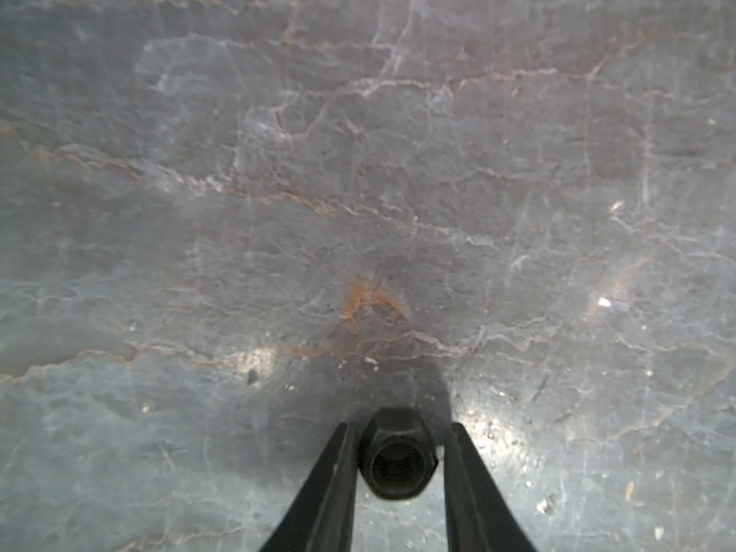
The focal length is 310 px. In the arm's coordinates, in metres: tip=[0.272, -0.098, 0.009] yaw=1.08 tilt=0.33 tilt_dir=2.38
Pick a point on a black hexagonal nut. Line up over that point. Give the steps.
Black hexagonal nut: pixel (398, 459)
Spot straight below the gripper: (396, 445)
Offset right in the image ≈ 0.001 m
Offset up in the image ≈ -0.003 m
Image right, in the arm's axes = (cos(yaw), sin(yaw)) = (cos(1.08), sin(1.08)) = (0.471, 0.882)
Image up, in the arm's axes = (-sin(yaw), cos(yaw)) = (-0.882, 0.471)
Move = offset right * image right + offset up * image up = 0.001 * (0.471, 0.882) + (-0.003) * (-0.882, 0.471) = (0.003, -0.001) m
New position = tip + move = (0.272, -0.098) + (0.003, -0.001) = (0.275, -0.099) m
Distance to move = sqrt(0.003^2 + (-0.001)^2) = 0.003 m
Lined up already (within 0.02 m)? 0.003 < 0.02, so yes
